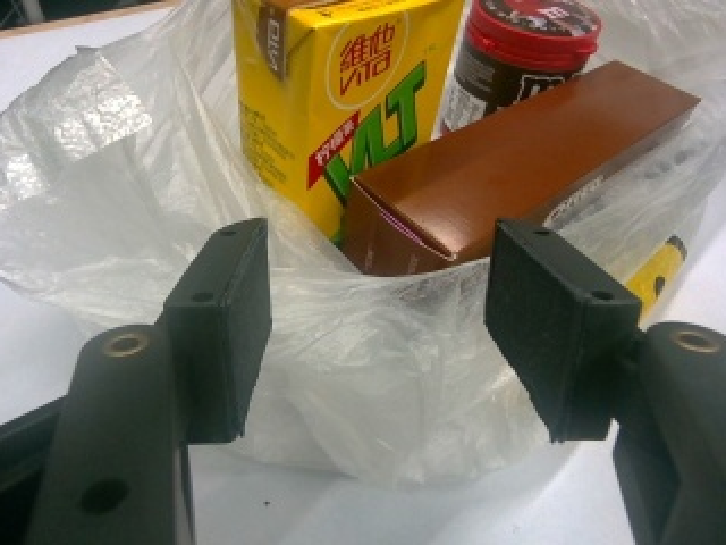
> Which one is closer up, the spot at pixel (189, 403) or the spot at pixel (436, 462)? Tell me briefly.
Looks like the spot at pixel (189, 403).
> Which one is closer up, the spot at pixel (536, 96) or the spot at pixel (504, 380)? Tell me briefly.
Looks like the spot at pixel (504, 380).
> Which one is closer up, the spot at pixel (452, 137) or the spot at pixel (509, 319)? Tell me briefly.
Looks like the spot at pixel (509, 319).
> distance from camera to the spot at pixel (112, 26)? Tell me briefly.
35.8cm, roughly.
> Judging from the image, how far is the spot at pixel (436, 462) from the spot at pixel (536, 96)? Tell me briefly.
Roughly 16.5cm.
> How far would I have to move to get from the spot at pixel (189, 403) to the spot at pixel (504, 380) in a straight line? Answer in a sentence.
The distance is about 11.8cm.
